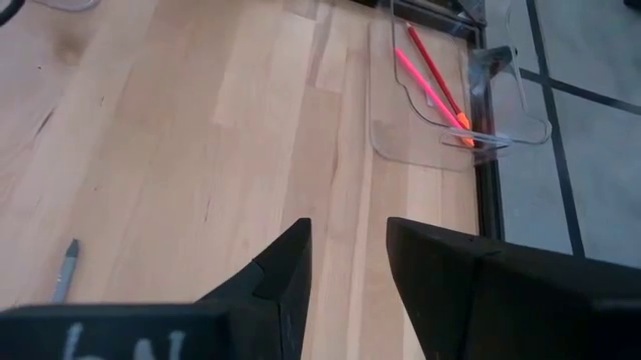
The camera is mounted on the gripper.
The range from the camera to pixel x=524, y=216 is 149 cm.
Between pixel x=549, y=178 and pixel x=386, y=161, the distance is 162 cm.
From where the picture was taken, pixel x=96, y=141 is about 31 cm away.
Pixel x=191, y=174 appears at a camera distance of 33 cm.
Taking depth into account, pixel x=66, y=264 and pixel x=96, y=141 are 12 cm apart.
